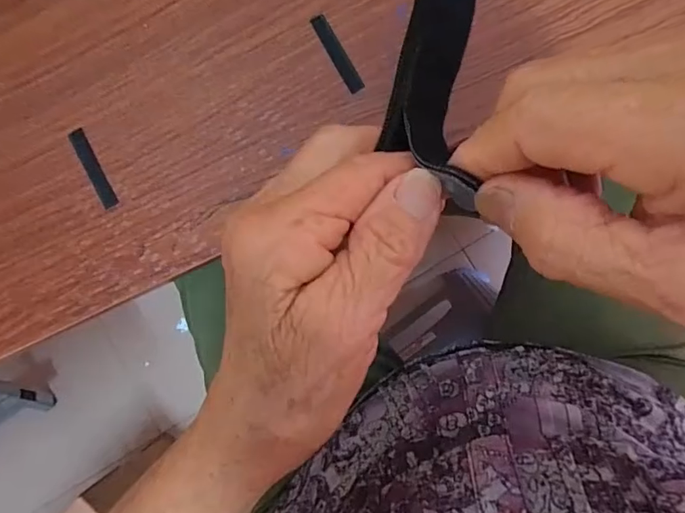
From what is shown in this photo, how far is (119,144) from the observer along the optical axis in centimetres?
30.2

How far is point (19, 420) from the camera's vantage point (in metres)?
0.97

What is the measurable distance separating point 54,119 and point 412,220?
10.37 inches

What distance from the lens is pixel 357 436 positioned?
341 millimetres

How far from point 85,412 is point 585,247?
1.17m

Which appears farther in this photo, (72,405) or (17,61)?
(72,405)

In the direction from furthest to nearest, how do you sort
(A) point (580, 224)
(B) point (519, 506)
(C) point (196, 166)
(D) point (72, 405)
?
1. (D) point (72, 405)
2. (C) point (196, 166)
3. (B) point (519, 506)
4. (A) point (580, 224)

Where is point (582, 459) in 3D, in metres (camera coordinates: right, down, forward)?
(0.116, 0.097, 0.229)

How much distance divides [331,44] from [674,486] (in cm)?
28.9

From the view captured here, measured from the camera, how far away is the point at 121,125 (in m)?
0.30

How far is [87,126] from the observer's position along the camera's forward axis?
304 millimetres

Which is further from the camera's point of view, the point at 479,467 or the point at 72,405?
the point at 72,405

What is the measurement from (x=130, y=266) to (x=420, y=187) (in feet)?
0.70

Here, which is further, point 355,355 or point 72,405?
point 72,405

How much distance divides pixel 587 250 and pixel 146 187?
26.2 centimetres

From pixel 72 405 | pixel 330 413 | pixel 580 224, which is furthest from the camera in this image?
pixel 72 405

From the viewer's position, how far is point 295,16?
297 millimetres

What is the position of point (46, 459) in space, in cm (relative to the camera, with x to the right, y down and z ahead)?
(-62.5, 42.7, 106.2)

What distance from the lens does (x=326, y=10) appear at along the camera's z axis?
0.29 meters

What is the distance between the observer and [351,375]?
14.1 cm

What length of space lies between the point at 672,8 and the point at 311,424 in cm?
31.1

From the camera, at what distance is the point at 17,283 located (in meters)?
0.30

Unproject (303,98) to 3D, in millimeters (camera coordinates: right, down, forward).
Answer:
(-24, -100, 298)
